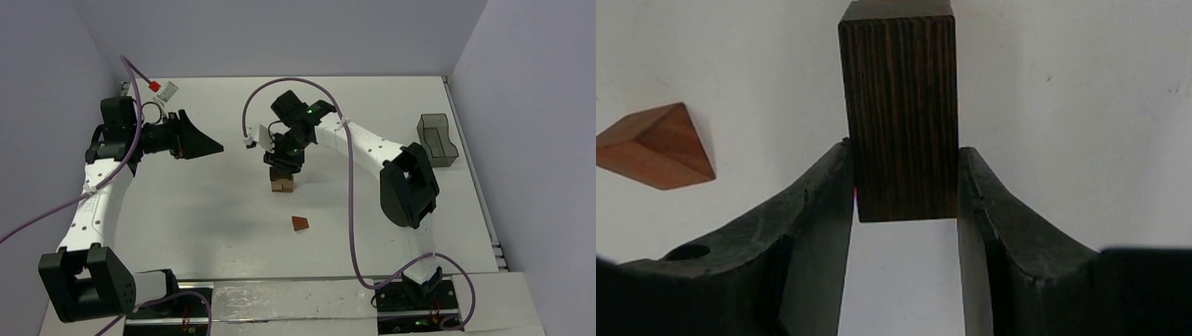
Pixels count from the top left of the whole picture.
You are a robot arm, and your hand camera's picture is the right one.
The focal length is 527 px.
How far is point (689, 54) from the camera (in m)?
0.23
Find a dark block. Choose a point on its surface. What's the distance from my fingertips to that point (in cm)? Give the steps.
Where the fingertips would meet: at (906, 156), depth ≈ 14.9 cm
Dark block: at (902, 95), depth ≈ 13.7 cm
Ahead = object depth - fingertip depth = 13.7 - 14.9 = -1.2 cm
Right of the fingertips ≈ 0.0 cm
Down from the fingertips ≈ -1.7 cm
Straight-line distance = √(ahead² + right² + down²) = √((-1.2)² + 0.0² + (-1.7)²) = 2.1 cm
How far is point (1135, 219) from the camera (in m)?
0.26
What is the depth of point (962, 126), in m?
0.24
